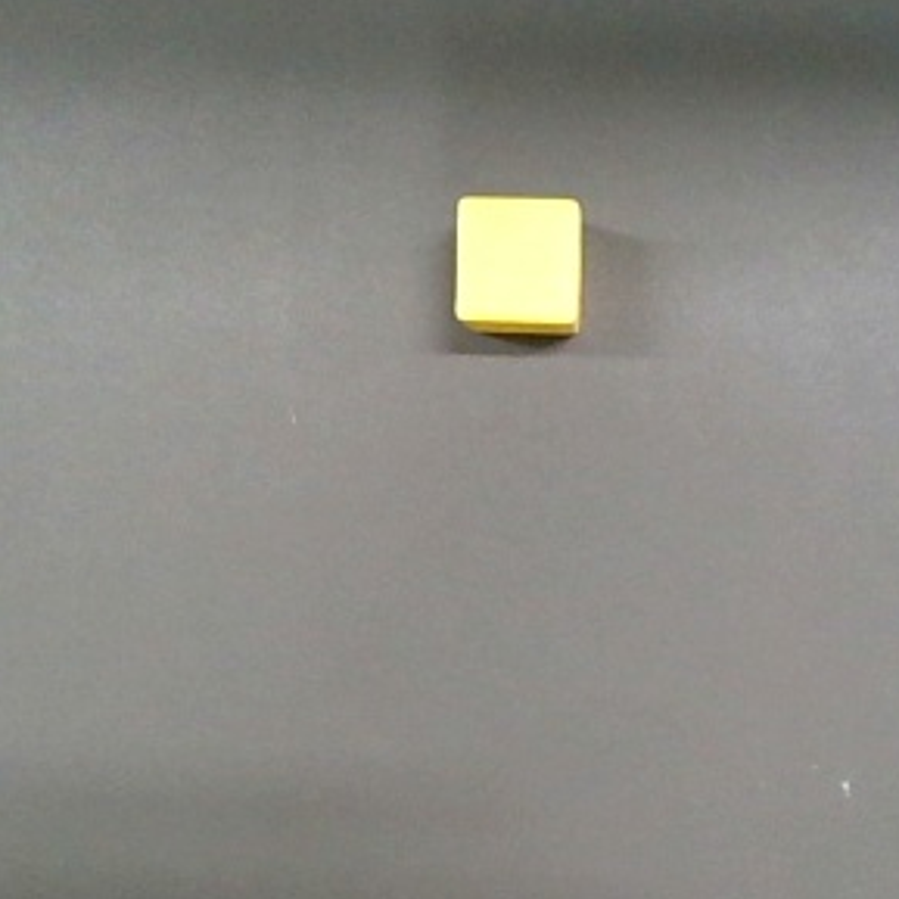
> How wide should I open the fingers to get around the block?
0.053 m
